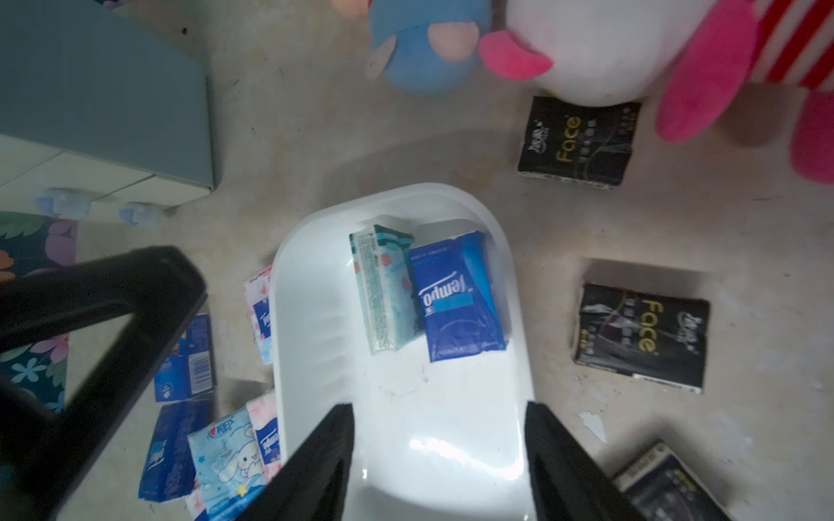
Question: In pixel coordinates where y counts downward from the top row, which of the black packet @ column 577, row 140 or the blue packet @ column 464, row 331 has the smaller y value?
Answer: The black packet

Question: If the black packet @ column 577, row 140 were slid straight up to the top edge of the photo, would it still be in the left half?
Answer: No

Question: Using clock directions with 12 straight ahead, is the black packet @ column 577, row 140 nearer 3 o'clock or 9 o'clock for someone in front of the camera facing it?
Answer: 9 o'clock

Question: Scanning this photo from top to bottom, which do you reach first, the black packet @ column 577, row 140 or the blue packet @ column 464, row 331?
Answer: The black packet

